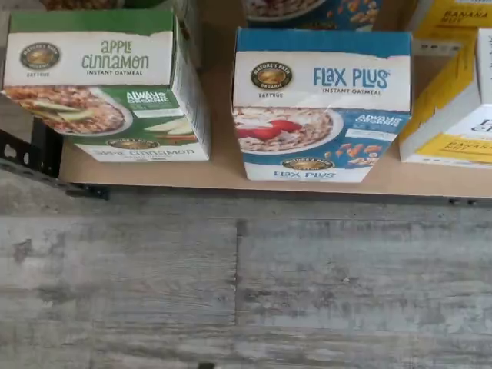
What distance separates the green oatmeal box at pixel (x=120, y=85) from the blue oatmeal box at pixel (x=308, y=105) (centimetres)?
13.4 centimeters
